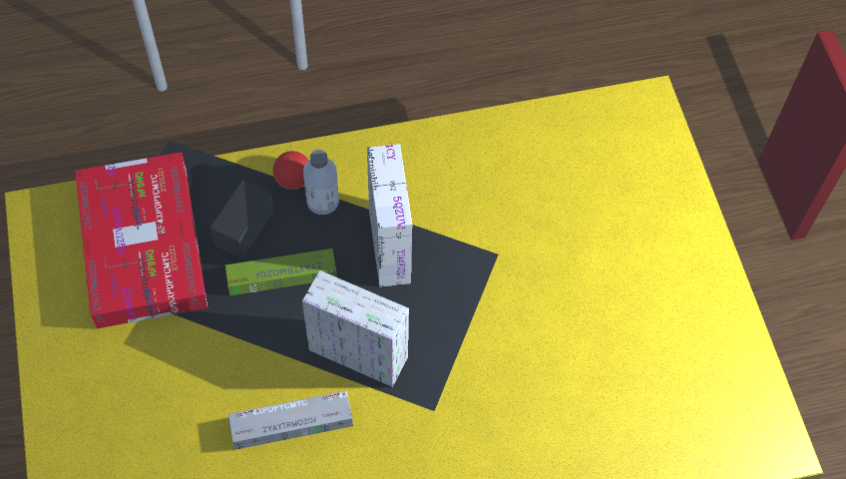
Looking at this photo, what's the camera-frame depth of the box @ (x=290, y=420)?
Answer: 2.06 m
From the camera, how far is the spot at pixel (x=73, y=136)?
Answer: 3.34 m
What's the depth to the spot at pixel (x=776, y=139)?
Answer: 3.19 m
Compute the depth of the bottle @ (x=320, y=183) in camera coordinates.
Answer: 2.19 m
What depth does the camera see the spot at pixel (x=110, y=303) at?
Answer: 2.13 m
